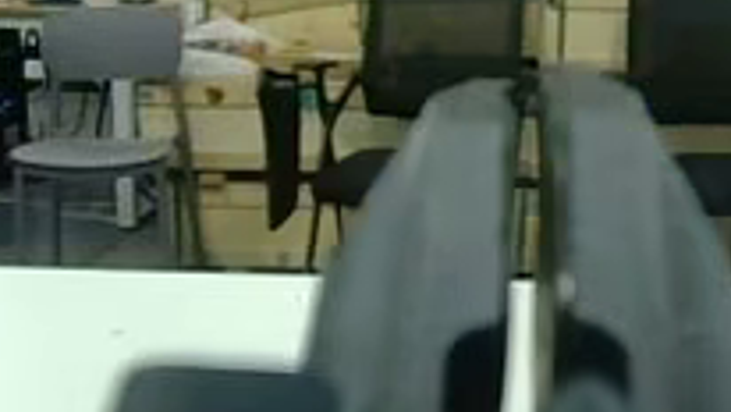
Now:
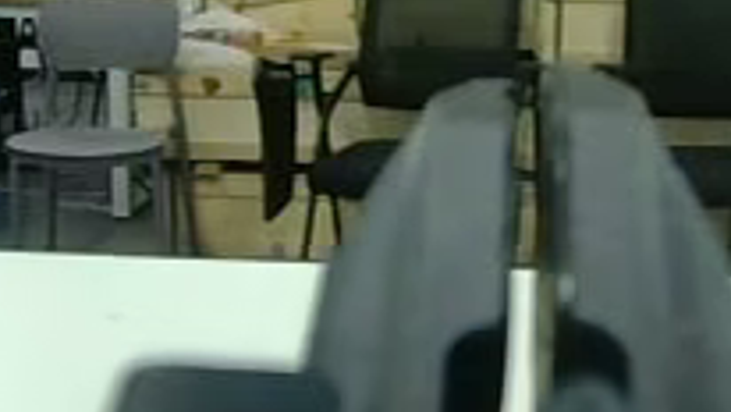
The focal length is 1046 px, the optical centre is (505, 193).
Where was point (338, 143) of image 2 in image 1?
[342, 152]
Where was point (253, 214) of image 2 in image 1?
[258, 224]
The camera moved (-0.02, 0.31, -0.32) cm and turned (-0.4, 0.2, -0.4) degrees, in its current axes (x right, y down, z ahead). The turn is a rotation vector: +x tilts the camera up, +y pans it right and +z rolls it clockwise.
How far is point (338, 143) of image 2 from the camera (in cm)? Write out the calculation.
Match in image 1: (342, 152)
Lens distortion: small
With the camera's turn undone = (342, 152) rotated by (0.4, -0.2, 0.4) degrees = (339, 144)
Shift in x = 339 − 338 = 1 px, too small to triangulate
Depth ≈ 263.6 cm
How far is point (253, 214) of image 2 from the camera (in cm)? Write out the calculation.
Match in image 1: (258, 224)
Lens distortion: small
With the camera's turn undone = (258, 224) rotated by (0.4, -0.2, 0.4) degrees = (254, 215)
Shift in x = 254 − 253 = 1 px, too small to triangulate
Depth ≈ 260.1 cm
